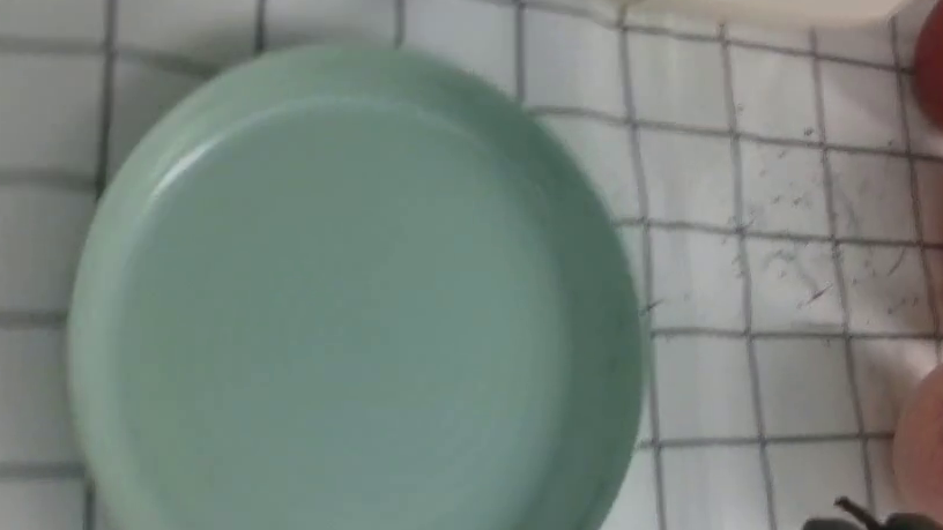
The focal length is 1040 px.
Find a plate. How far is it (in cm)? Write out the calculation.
Position in the image: (355, 351)
Edge pixels: (71, 308), (643, 399)
Span in pixels = √((643 − 71)² + (399 − 308)²) = 579 px
True span ≈ 18.3 cm
Depth = focal length × true span / span in pixels = 1040 × 18.3 / 579 = 32.9 cm
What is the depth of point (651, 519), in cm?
36.4
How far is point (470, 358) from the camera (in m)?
0.34
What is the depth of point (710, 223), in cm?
40.1
